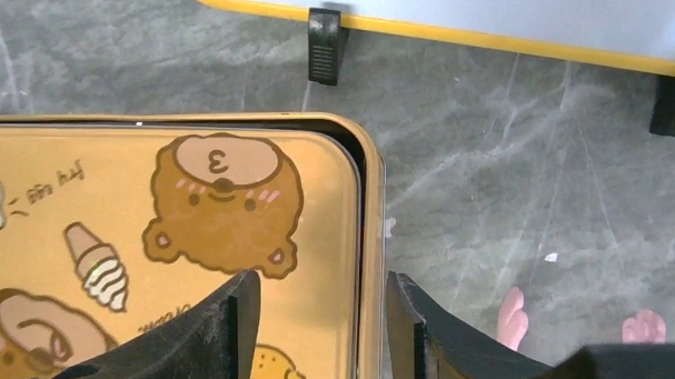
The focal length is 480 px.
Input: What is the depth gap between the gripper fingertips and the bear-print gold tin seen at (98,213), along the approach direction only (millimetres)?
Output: 40 millimetres
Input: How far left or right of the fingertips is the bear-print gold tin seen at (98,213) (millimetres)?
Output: 88 millimetres left
